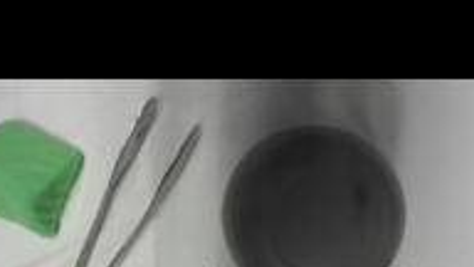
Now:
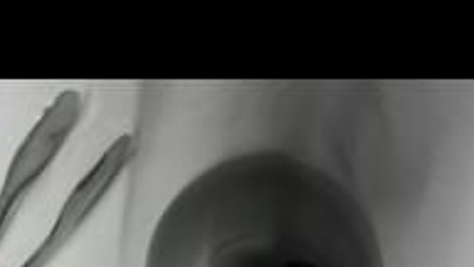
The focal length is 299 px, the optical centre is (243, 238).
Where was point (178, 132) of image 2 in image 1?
[233, 117]
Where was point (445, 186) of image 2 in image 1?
[446, 130]
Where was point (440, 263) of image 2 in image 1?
[449, 191]
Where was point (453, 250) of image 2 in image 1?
[458, 179]
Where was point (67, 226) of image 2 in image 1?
[156, 202]
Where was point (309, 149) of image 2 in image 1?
[336, 116]
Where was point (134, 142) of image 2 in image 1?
[201, 127]
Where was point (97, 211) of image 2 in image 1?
[177, 188]
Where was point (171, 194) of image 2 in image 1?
[233, 166]
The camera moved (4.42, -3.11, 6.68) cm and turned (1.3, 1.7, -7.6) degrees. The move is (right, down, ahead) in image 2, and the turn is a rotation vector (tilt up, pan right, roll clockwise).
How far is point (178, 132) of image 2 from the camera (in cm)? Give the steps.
In image 1: (233, 117)
Lens distortion: small
Corrected for the turn = (233, 117) rotated by (-1.3, -1.7, 7.6) degrees = (240, 124)
Parallax in x = 240 - 178 = 62 px
Pixels from centre = 240 - 243 = -3 px
Depth = (focal length * move right - pixels from centre * move ahead) / parallax = (299 * 4.42 - (-3) * 6.68) / 62 = (1321.58 - (-20.04)) / 62 = 1341.62 / 62 = 21.6 cm
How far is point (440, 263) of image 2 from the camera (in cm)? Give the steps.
In image 1: (449, 191)
Lens distortion: small
Corrected for the turn = (449, 191) rotated by (-1.3, -1.7, 7.6) degrees = (440, 225)
Parallax in y = 225 - 263 = -38 px
Pixels from centre = 225 - 238 = -13 px
Depth = (focal length * move down - pixels from centre * move ahead) / parallax = (299 * (-3.11) - (-13) * 6.68) / (-38) = (-929.89 - (-86.84)) / (-38) = -843.05 / (-38) = 22.2 cm
